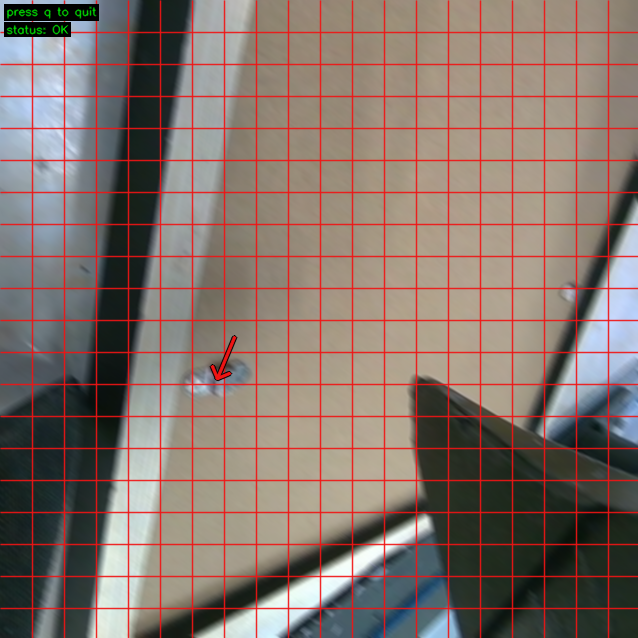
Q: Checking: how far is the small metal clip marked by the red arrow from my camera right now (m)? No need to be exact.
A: roughly 0.17 m
